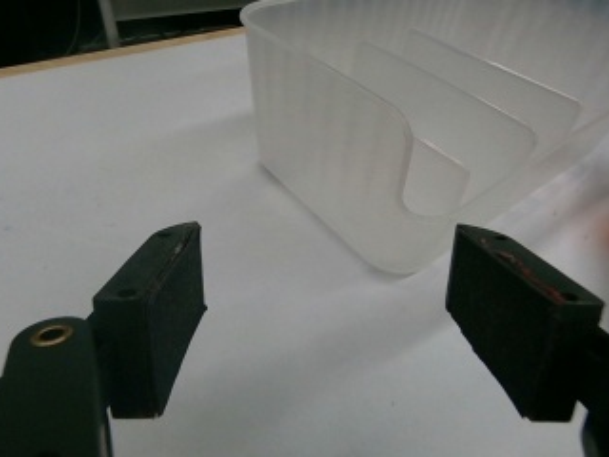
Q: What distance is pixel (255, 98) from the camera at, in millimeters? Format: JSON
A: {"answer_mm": 223}
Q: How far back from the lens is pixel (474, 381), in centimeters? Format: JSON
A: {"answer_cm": 17.8}
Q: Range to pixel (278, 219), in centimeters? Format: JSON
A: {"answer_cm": 23.5}
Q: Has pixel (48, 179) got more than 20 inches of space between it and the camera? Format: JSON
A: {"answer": false}
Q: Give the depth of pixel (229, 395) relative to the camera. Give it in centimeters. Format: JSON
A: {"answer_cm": 16.4}
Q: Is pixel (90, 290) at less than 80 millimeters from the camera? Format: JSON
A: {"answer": false}
